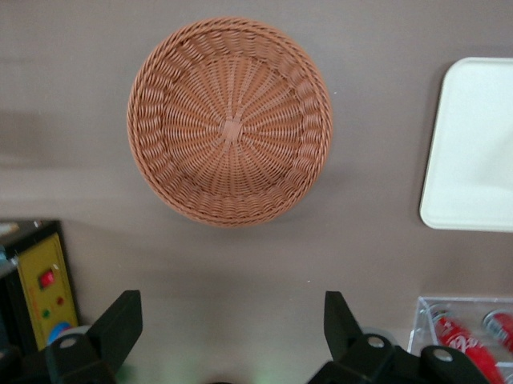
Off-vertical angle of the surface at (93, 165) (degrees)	90
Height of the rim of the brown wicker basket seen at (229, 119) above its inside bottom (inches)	1.9
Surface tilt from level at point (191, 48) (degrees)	54
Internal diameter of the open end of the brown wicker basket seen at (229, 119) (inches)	10.8
